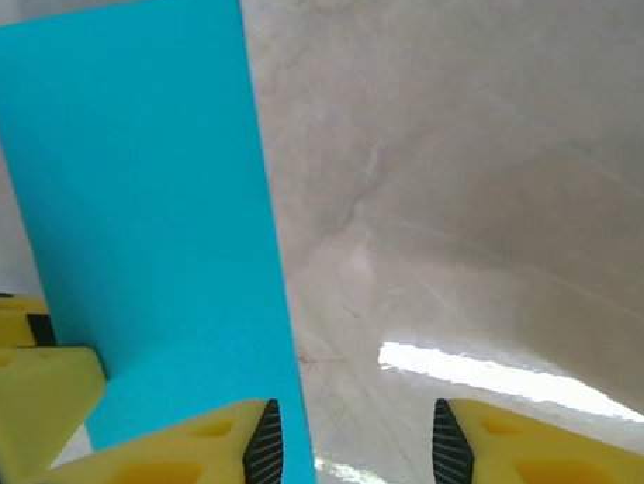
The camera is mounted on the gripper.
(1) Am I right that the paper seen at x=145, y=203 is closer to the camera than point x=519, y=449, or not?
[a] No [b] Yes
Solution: [a]
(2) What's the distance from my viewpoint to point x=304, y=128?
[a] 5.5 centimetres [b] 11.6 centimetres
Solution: [b]
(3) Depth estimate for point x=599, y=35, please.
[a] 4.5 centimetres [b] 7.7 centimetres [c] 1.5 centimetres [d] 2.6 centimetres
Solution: [b]
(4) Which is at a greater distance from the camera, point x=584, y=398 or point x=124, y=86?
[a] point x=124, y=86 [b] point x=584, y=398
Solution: [a]
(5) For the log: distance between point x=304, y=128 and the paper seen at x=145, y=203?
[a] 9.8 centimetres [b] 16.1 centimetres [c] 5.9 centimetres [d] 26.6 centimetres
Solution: [c]
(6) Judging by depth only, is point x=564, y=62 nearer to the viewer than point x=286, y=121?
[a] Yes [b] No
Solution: [a]
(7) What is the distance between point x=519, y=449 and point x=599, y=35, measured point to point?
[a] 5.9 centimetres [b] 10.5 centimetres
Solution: [a]
